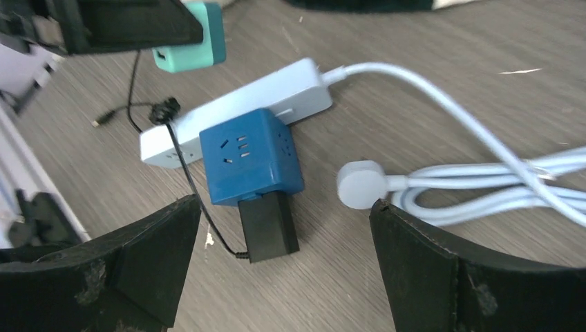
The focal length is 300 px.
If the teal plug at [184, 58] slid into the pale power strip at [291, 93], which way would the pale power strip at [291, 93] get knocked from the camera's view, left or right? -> right
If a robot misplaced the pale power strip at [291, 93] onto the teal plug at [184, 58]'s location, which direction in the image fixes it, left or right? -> right
